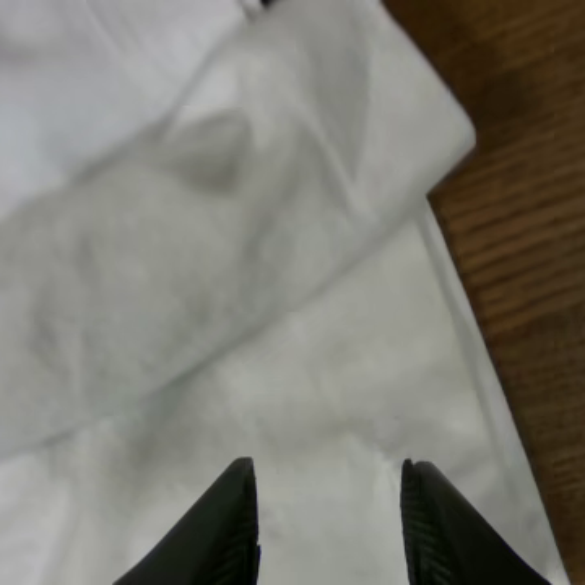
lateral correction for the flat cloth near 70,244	left
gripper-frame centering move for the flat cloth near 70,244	6.6 cm left, 2.8 cm up
